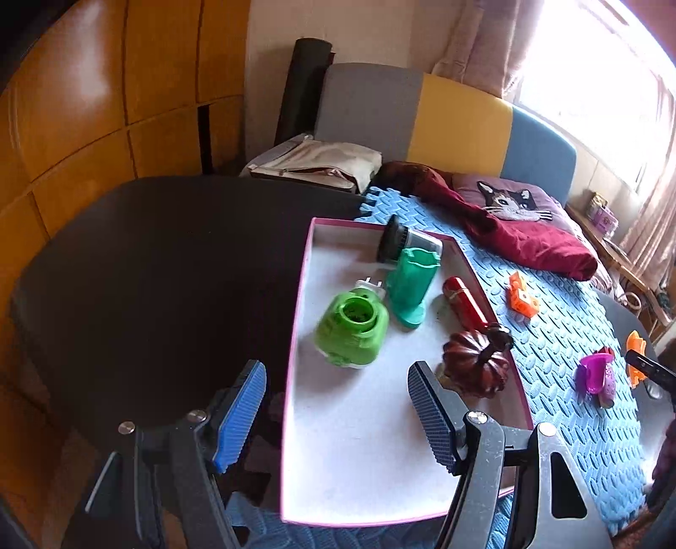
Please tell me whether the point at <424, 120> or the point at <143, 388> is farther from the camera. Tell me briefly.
The point at <424, 120> is the farther one.

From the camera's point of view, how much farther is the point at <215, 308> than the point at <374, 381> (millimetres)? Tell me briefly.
It's 54 mm farther away.

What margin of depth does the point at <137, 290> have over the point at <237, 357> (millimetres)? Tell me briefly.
Something like 45 mm.

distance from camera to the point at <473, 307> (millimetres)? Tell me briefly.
237 mm.

